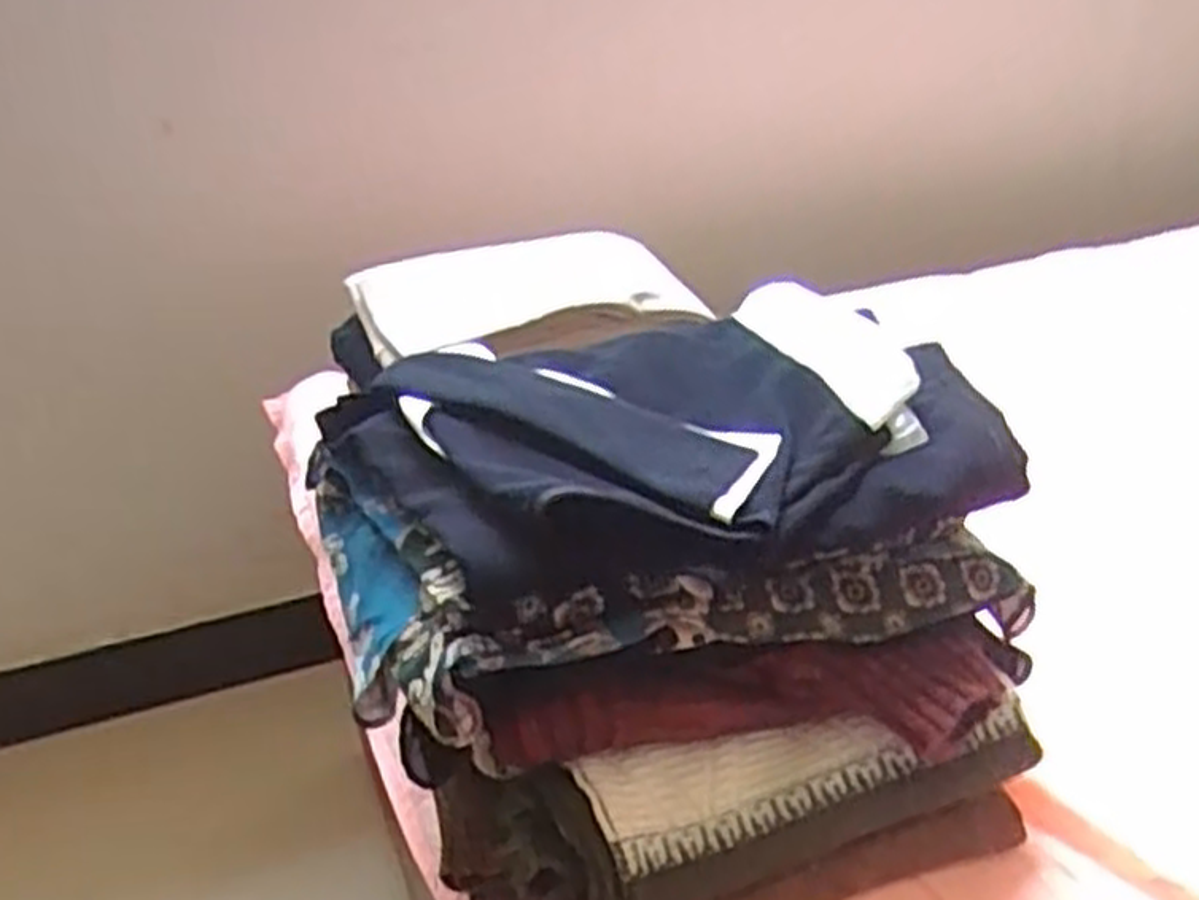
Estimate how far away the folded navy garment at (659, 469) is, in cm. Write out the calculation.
Endpoints: (356, 487), (1002, 415)
Real span: about 31.0 cm
Span in pixels = sqrt((1002 - 356)^2 + (487 - 415)^2) = 650 px
Focal length: about 1130 px
Distance from the camera = focal length * real span / span in pixels = 1130 * 31.0 / 650 = 53.9 cm
